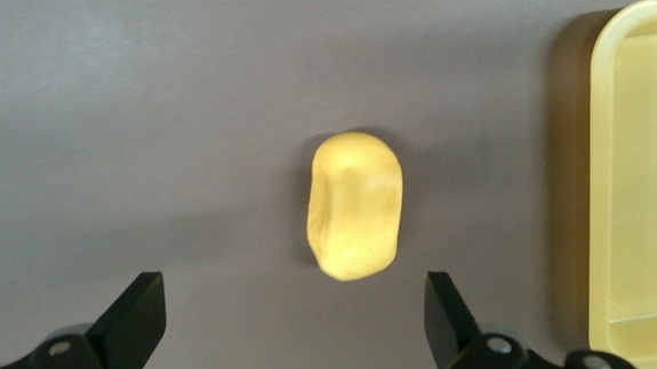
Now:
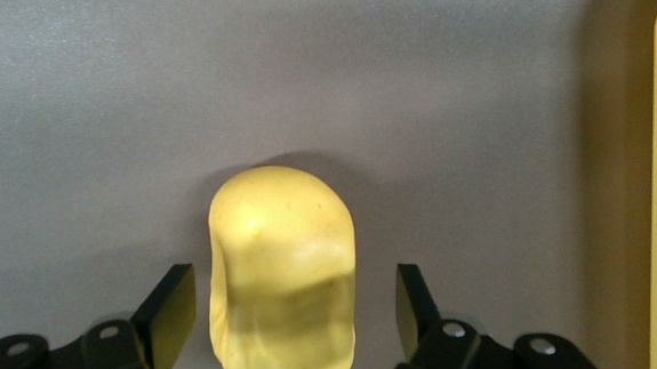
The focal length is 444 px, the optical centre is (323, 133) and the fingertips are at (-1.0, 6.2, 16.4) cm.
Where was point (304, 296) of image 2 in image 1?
[373, 206]
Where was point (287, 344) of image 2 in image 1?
[364, 235]
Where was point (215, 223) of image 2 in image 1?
[320, 163]
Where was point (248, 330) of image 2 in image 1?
[340, 223]
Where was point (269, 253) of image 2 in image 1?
[354, 178]
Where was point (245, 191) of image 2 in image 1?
[340, 144]
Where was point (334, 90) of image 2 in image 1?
[390, 89]
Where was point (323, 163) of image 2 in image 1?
[383, 134]
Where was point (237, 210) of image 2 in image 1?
[336, 155]
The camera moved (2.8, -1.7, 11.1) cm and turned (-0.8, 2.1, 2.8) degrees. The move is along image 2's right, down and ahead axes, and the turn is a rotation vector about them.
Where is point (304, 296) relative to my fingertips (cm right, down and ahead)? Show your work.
In image 1: (373, 206)
Lens distortion: small
Corrected for the turn = (373, 206) rotated by (0.8, -2.1, -2.8) degrees = (360, 197)
Shift in y = 197 − 296 = -99 px
Pixels from centre = 197 − 133 = 64 px
Depth = (focal length × move down − pixels from centre × move ahead) ÷ shift = (444 × (-1.7) − 64 × 11.1) ÷ (-99) = (-754.8 − 710.4) ÷ (-99) = -1465.2 ÷ (-99) = 14.8 cm
Right of the camera = (x − centre x) × depth ÷ focal length = (304 − 323) × 14.8 ÷ 444 = -0.6 cm
Down from the camera = (y − centre y) × depth ÷ focal length = (296 − 133) × 14.8 ÷ 444 = 5.4 cm
Offset = (right, down, depth) − fingertips = (-0.6, 5.4, 14.8) − (-1.0, 6.2, 16.4) = (0.4, -0.8, -1.6) cm
Between the fingers? yes
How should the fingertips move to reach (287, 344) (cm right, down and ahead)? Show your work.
In image 1: (364, 235)
Lens distortion: small
Corrected for the turn = (364, 235) rotated by (0.8, -2.1, -2.8) degrees = (352, 226)
Shift in y = 226 − 344 = -118 px
Pixels from centre = 226 − 133 = 93 px
Depth = (focal length × move down − pixels from centre × move ahead) ÷ shift = (444 × (-1.7) − 93 × 11.1) ÷ (-118) = (-754.8 − 1032.3) ÷ (-118) = -1787.1 ÷ (-118) = 15.1 cm
Right of the camera = (x − centre x) × depth ÷ focal length = (287 − 323) × 15.1 ÷ 444 = -1.2 cm
Down from the camera = (y − centre y) × depth ÷ focal length = (344 − 133) × 15.1 ÷ 444 = 7.2 cm
Offset = (right, down, depth) − fingertips = (-1.2, 7.2, 15.1) − (-1.0, 6.2, 16.4) = (-0.2, 1.0, -1.3) cm
Between the fingers? yes
